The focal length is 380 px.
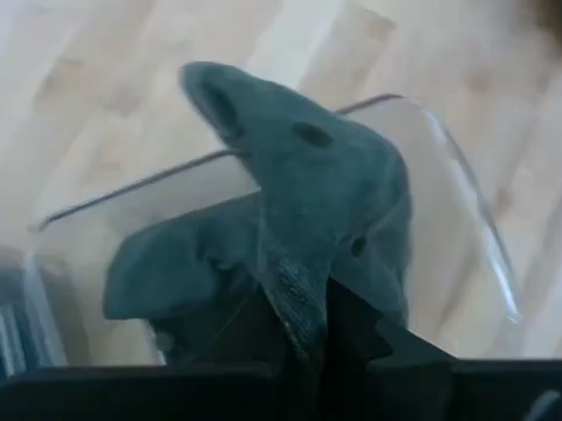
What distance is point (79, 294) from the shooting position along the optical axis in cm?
28.4

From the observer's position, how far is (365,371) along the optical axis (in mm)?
58

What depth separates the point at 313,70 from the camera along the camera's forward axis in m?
0.324

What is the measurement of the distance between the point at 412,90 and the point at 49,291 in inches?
13.33

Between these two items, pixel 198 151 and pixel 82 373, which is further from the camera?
pixel 198 151

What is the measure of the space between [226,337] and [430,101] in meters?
0.318

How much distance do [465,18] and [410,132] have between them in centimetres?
11.7

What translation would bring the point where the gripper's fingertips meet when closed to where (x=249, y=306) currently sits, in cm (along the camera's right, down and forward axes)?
(-0.9, 0.0, -3.1)

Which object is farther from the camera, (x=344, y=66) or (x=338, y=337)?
(x=344, y=66)

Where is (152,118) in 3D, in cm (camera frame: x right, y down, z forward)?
(-10.6, -7.6, 30.6)

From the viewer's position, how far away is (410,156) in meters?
0.322

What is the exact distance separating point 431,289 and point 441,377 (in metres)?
0.295

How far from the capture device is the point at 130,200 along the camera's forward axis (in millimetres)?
297

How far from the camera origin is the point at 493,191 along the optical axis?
0.325 metres

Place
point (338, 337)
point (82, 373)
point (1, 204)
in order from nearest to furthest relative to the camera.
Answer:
point (82, 373)
point (338, 337)
point (1, 204)

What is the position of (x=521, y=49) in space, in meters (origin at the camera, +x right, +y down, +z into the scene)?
(0.208, -0.140, 0.343)

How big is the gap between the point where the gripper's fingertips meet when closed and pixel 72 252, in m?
0.245

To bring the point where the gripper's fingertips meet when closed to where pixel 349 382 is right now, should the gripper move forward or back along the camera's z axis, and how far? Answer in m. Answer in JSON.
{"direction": "back", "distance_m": 0.044}

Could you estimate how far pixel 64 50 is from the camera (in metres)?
0.306

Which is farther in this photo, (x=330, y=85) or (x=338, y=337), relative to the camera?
(x=330, y=85)

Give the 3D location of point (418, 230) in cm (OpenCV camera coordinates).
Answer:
(11.1, 1.7, 31.5)

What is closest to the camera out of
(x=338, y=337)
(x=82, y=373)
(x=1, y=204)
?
(x=82, y=373)

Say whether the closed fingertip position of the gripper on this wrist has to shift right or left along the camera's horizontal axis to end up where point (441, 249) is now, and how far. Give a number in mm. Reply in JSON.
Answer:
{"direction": "right", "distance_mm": 127}

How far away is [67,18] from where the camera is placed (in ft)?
1.016

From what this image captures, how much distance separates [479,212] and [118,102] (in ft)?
1.020

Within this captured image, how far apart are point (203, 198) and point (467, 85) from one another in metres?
0.244

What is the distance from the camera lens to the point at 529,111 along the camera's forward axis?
336mm
